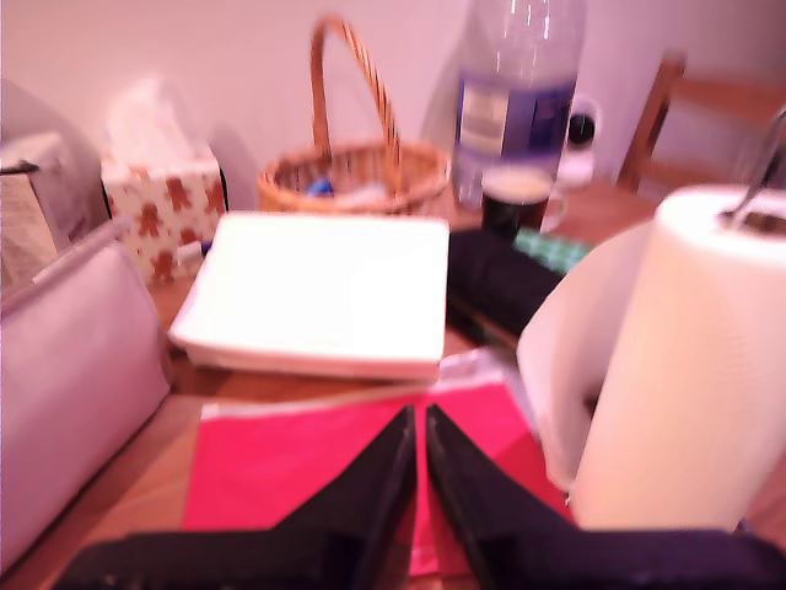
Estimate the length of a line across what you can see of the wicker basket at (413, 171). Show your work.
Real span ≈ 15.1 cm
Opposite edges: (353, 212), (357, 38)
Span in the image = √((357 − 353)² + (212 − 38)²) = 174 px
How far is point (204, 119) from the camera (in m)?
0.65
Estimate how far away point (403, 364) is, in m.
0.44
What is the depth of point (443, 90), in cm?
79.1
